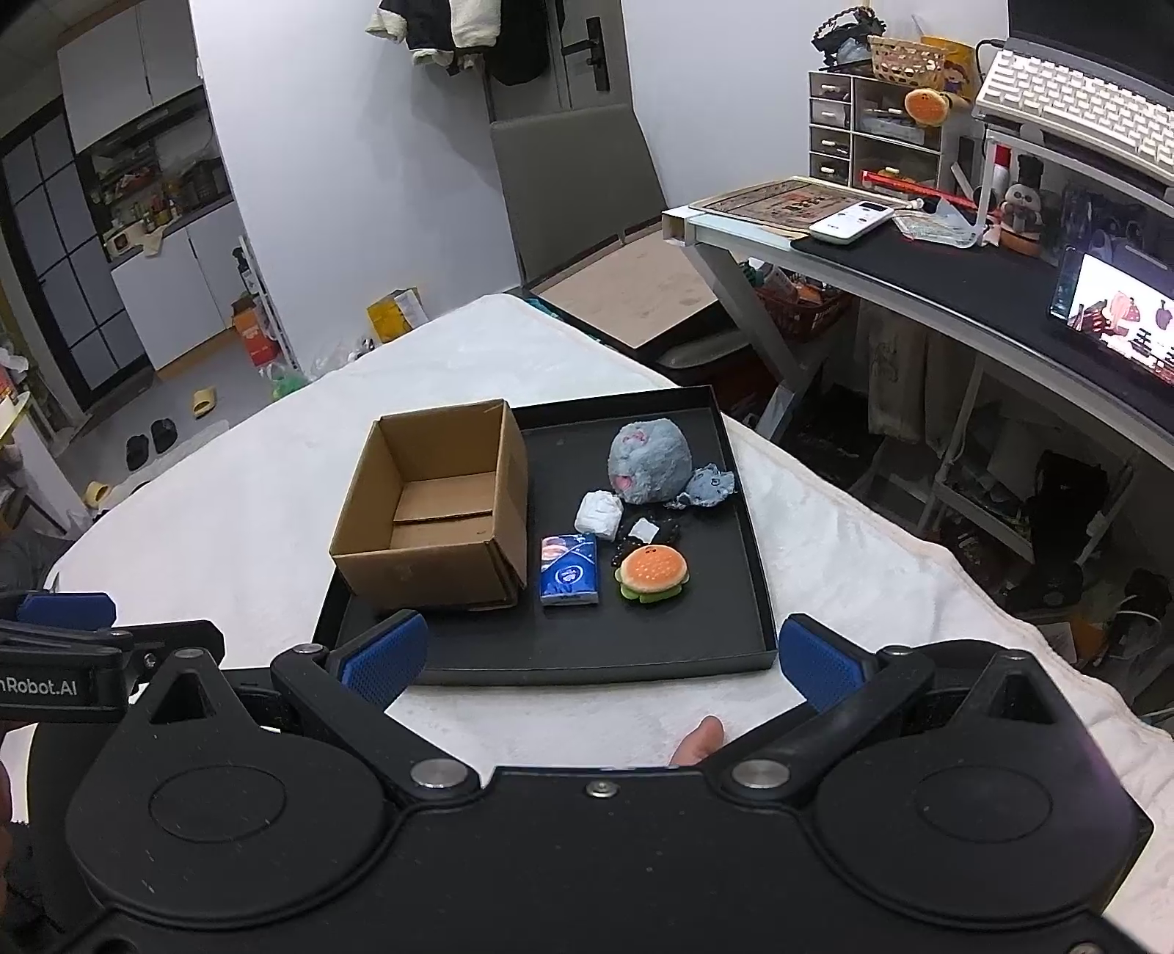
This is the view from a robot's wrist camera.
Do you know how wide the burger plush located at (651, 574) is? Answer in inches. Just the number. 2.4
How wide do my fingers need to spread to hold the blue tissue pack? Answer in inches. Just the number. 2.0
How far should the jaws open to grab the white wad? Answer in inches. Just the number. 1.7
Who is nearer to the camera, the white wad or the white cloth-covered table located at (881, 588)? white cloth-covered table
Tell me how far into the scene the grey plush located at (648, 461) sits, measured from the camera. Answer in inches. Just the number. 20.1
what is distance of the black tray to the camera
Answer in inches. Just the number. 17.9
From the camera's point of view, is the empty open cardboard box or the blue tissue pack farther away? empty open cardboard box
